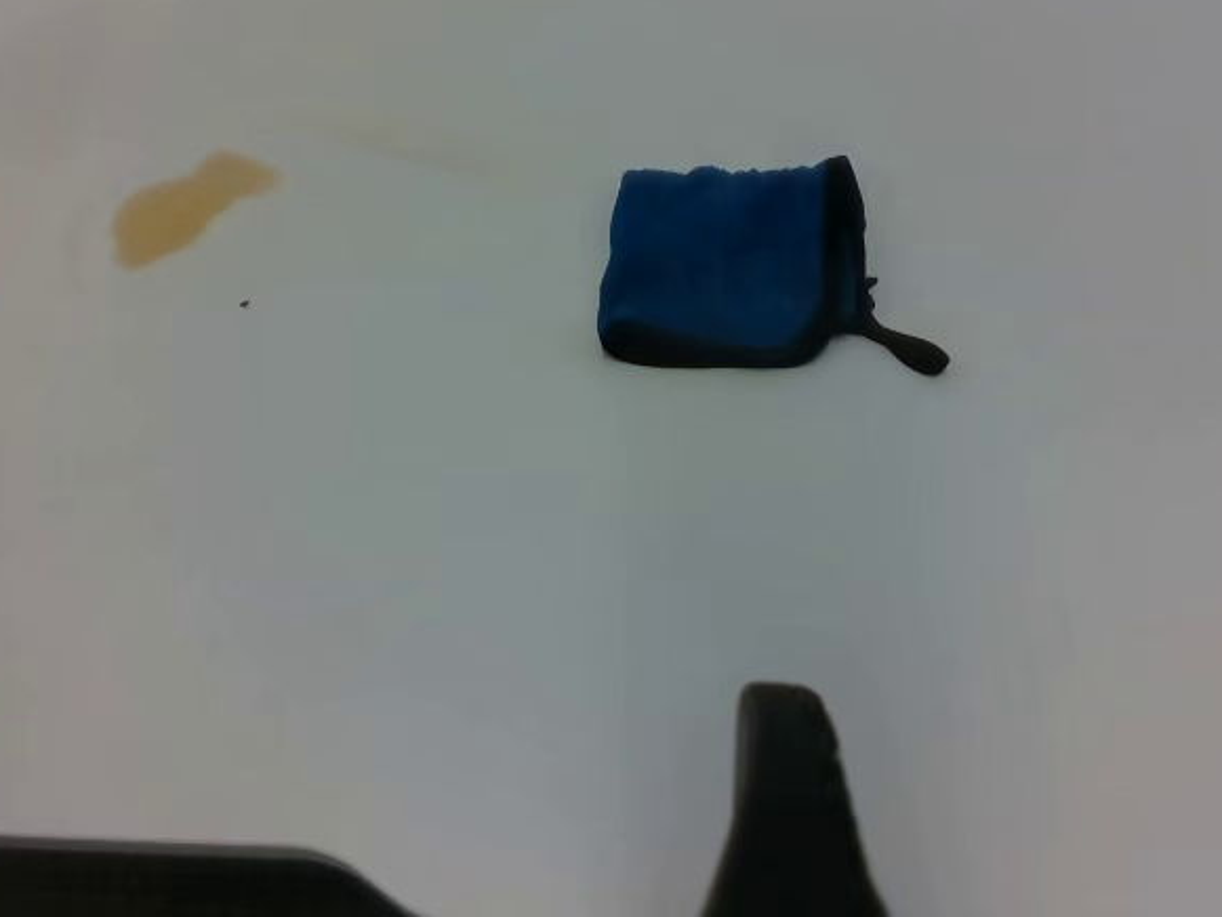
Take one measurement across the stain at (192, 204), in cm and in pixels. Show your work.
Real size ≈ 8.0 cm
Edge pixels: (119, 241), (267, 167)
Size in pixels = √((267 − 119)² + (241 − 167)²) = 165 px
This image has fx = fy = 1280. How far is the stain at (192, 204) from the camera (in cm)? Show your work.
Depth = focal length × real size ÷ size in pixels = 1280 × 8.0 ÷ 165 = 62.1 cm
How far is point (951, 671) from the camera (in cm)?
48.9
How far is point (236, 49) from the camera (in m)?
0.687
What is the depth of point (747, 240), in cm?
59.0
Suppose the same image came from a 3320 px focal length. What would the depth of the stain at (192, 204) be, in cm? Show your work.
Depth = focal length × real size ÷ size in pixels = 3320 × 8.0 ÷ 165 = 161.0 cm
